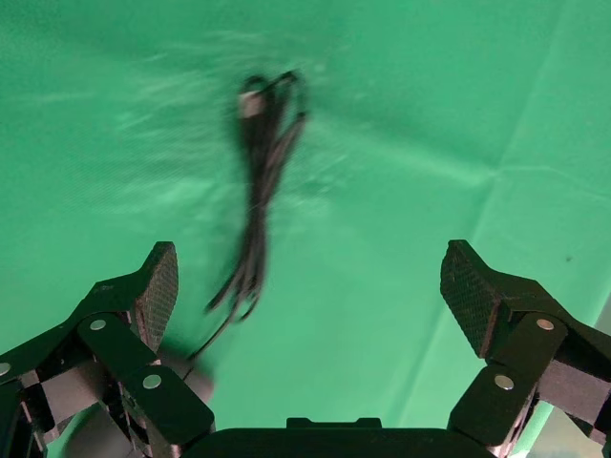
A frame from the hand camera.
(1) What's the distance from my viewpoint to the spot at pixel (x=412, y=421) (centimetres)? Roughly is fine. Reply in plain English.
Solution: I'd say 36 cm.
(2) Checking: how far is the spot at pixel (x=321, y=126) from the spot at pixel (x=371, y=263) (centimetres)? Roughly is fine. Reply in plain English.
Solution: I'd say 11 cm.
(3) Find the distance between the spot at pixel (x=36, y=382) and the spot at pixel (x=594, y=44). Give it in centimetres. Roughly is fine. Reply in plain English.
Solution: About 38 cm apart.
